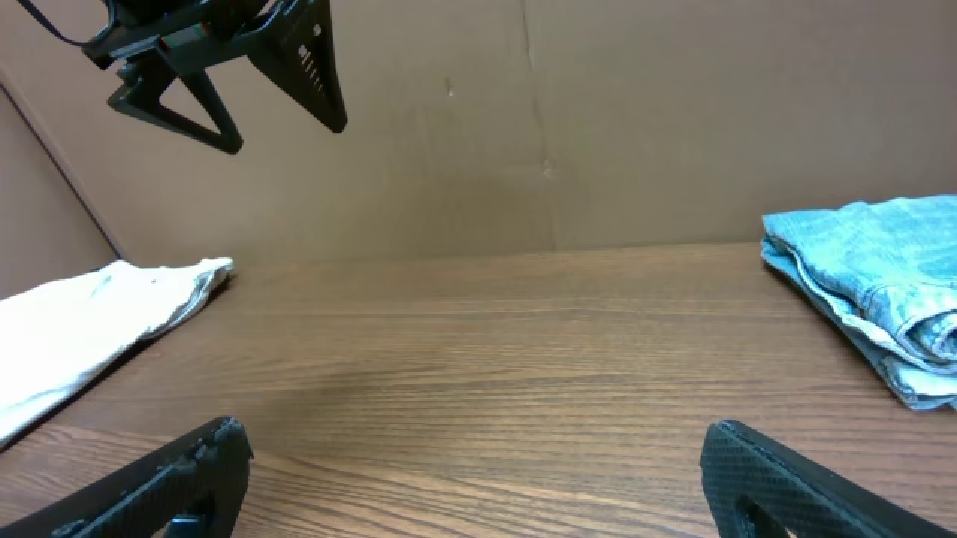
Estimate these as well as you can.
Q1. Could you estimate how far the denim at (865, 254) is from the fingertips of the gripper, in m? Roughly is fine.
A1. 0.42 meters

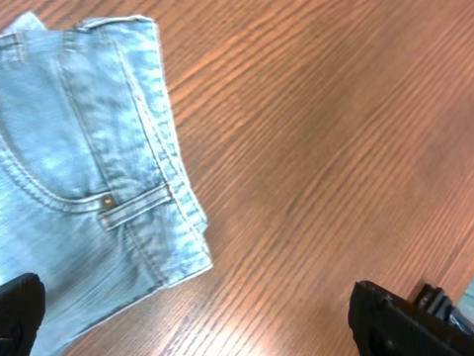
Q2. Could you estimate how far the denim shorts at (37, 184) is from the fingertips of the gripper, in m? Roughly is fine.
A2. 0.15 meters

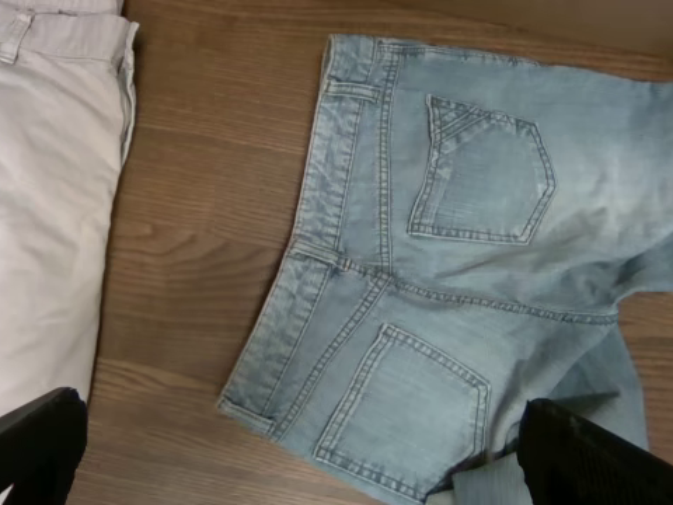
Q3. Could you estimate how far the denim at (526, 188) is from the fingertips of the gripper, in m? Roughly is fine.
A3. 0.38 meters

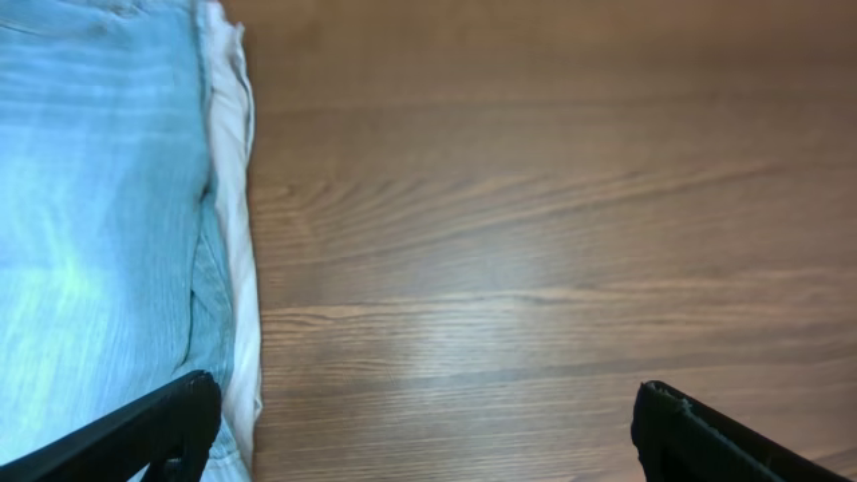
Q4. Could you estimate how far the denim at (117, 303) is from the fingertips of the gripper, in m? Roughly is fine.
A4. 0.36 meters

